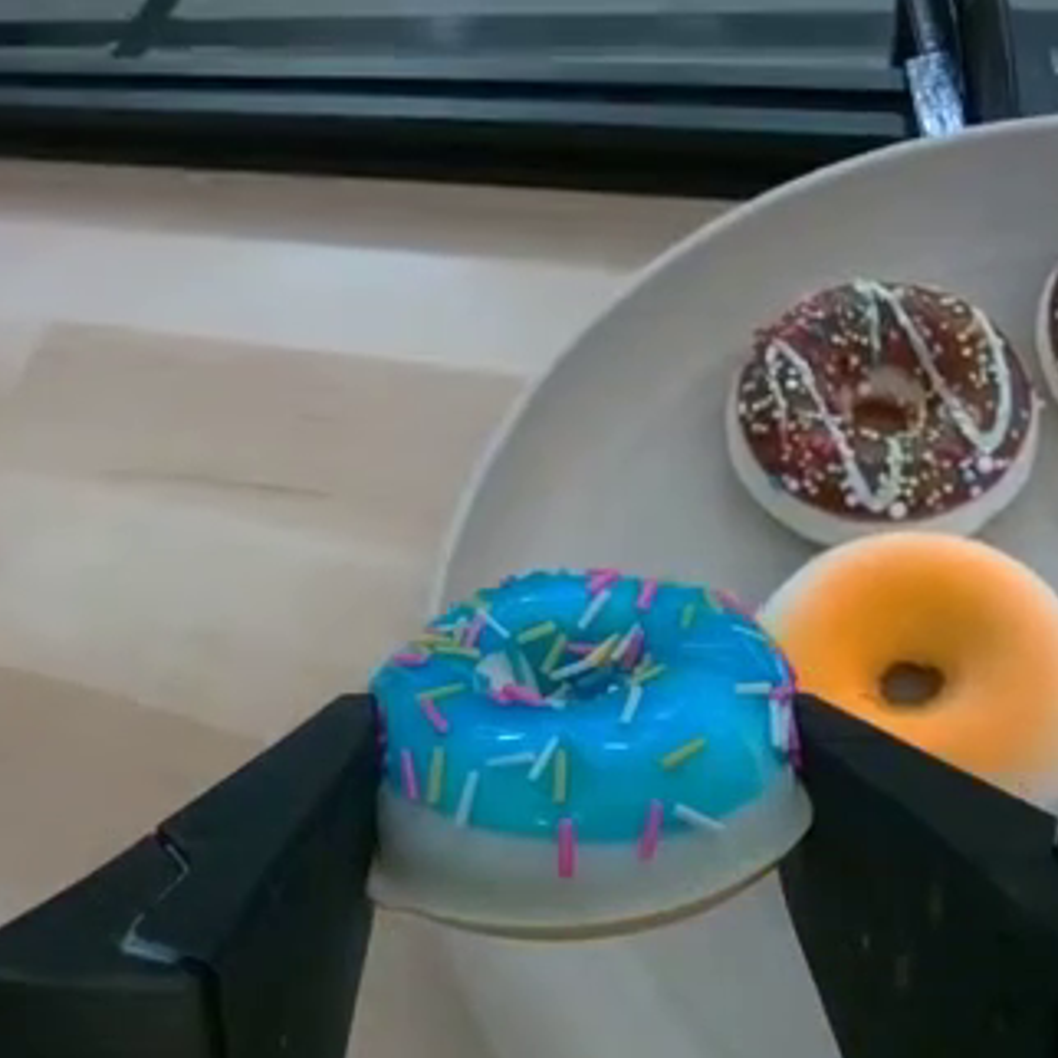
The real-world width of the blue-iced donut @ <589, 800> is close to 4 centimeters.
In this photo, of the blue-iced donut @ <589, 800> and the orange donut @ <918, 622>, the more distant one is the orange donut.
